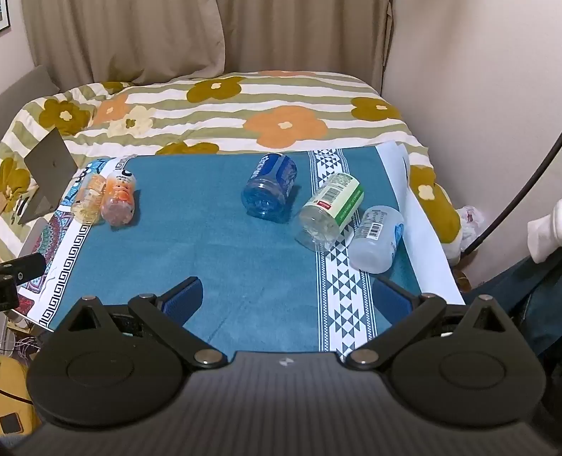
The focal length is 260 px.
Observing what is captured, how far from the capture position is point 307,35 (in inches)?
45.29

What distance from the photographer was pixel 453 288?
0.827 feet

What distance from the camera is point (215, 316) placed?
11.95 inches

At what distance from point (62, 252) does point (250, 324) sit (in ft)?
1.188

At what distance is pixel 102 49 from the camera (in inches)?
40.32

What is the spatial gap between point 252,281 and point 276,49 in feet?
4.496

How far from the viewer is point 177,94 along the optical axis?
105.3 centimetres

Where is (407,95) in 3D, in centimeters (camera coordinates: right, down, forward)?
(59.6, -62.7, 103.8)

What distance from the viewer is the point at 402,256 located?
336mm

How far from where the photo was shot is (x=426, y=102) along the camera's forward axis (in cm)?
90.0

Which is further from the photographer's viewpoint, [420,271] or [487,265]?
[487,265]

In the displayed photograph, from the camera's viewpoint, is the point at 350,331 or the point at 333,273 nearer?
the point at 350,331

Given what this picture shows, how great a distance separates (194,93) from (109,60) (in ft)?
2.496

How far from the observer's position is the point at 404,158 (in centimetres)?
43.7

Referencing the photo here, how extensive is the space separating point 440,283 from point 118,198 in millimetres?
459

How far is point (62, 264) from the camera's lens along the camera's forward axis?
33.6 centimetres

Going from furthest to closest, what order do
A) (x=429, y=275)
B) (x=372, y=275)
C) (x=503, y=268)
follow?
(x=503, y=268)
(x=372, y=275)
(x=429, y=275)

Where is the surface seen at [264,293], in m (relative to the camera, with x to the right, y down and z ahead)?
(-0.021, 0.081, 0.323)

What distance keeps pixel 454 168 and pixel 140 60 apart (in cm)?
172.8

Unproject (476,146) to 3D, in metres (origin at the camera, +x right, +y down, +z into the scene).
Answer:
(0.635, -0.261, 0.660)

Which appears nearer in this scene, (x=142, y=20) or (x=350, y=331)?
(x=350, y=331)

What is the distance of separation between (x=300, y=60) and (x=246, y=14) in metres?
0.414

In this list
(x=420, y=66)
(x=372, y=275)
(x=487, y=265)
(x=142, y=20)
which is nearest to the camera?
(x=372, y=275)
